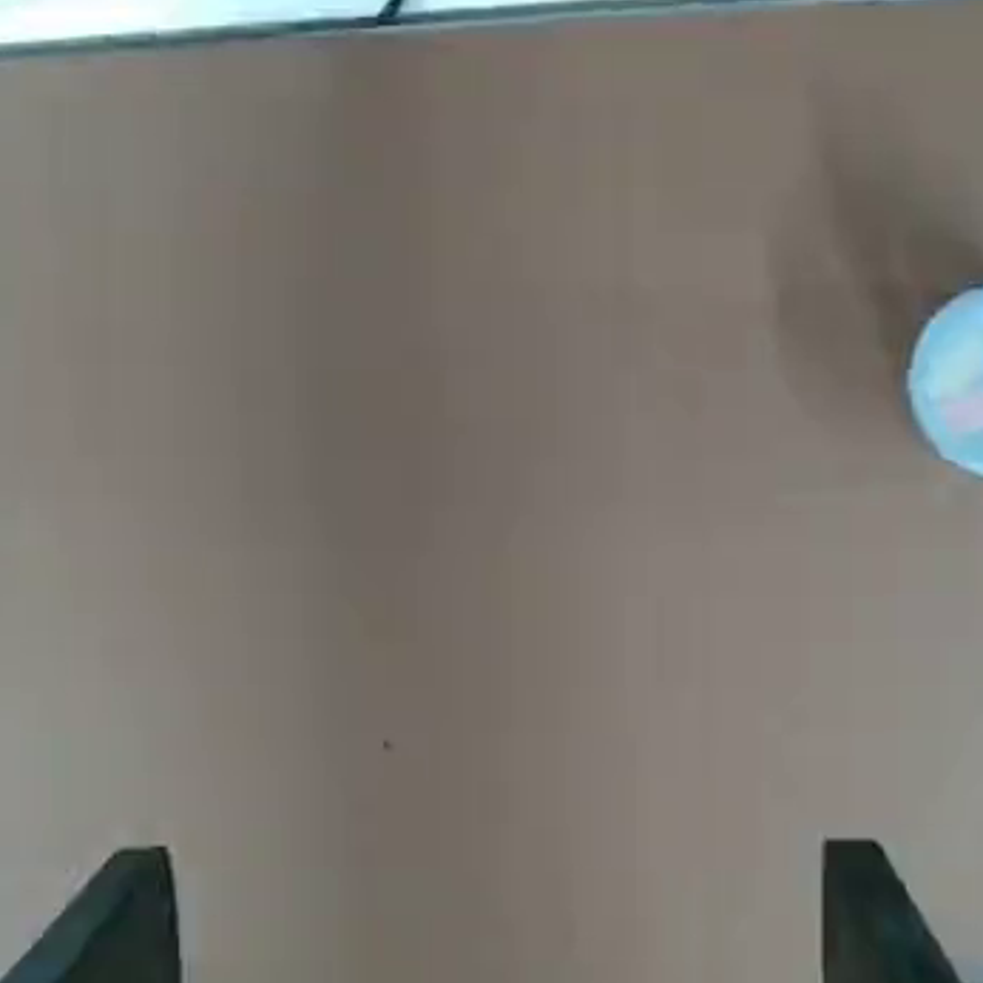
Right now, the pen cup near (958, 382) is 32 cm from the gripper tips.
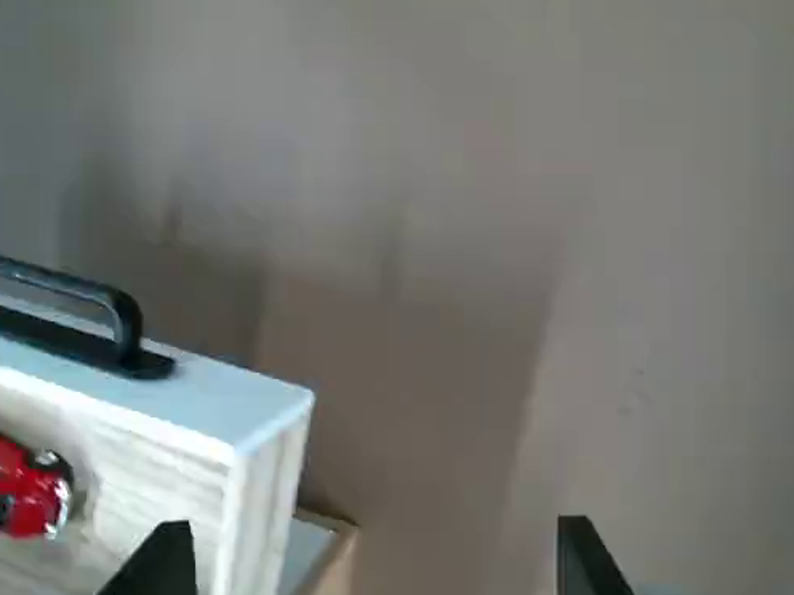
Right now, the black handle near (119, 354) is 19 cm from the gripper tips.
